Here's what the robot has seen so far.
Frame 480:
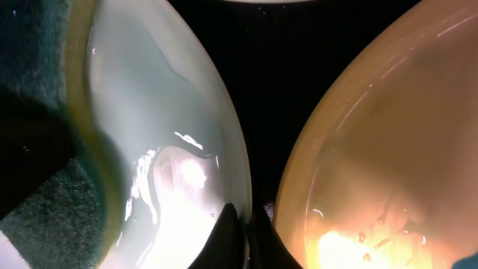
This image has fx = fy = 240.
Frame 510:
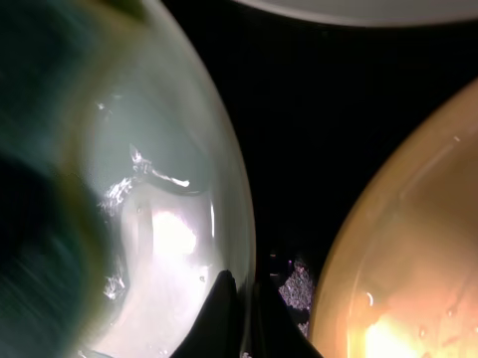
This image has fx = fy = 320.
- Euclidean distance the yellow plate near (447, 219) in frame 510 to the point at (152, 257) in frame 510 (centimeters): 8.9
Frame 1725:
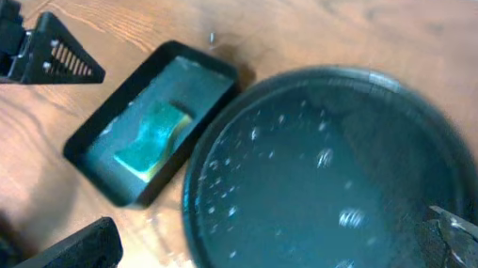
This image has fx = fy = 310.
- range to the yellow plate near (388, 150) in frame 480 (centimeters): 9.1
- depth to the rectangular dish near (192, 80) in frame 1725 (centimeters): 55.0
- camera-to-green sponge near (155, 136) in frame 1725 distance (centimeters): 48.0
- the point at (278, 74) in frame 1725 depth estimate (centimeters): 47.7
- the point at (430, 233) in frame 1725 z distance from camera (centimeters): 8.7
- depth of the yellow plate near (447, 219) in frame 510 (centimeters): 8.6
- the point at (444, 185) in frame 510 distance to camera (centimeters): 8.4
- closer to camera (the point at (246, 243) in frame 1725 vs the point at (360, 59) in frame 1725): point at (246, 243) in frame 1725
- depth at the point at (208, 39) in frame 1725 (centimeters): 60.1
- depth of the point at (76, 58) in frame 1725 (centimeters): 31.8
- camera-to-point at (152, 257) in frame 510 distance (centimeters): 10.9
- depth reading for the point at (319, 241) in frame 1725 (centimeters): 35.4
